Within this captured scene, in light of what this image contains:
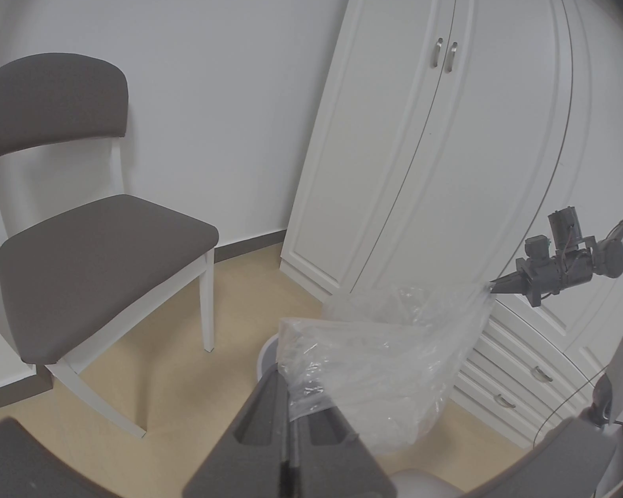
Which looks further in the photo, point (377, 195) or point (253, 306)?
point (253, 306)

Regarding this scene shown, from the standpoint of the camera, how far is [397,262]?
0.688 metres

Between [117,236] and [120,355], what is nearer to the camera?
[117,236]

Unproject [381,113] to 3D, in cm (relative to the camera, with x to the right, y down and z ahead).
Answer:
(23.7, -44.2, 58.9)

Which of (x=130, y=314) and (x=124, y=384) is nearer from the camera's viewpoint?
(x=130, y=314)

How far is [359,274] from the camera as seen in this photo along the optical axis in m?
0.789

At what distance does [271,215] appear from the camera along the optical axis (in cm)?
114.7

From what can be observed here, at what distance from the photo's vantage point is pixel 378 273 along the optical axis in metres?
0.738

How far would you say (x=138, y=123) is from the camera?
1.377 feet

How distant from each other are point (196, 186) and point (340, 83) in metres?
0.665

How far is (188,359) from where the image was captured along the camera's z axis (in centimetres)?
51.3

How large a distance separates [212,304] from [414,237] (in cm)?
64.2

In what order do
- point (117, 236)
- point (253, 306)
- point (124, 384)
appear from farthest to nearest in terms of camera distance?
point (253, 306) → point (124, 384) → point (117, 236)

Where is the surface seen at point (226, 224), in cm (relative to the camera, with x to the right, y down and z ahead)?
(-40.2, -11.9, 91.8)

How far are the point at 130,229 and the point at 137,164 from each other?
14.14 inches

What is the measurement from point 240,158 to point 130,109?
466 millimetres

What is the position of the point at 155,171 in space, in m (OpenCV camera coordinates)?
(-0.509, -0.268, 0.539)

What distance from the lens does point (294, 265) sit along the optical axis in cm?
98.5

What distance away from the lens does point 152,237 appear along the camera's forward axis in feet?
0.979

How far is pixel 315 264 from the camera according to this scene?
2.981ft

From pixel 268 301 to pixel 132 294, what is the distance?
68.4cm

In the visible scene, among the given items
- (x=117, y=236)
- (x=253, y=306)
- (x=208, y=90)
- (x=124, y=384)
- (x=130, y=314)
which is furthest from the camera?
(x=253, y=306)

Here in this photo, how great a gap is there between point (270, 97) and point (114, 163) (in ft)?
2.141
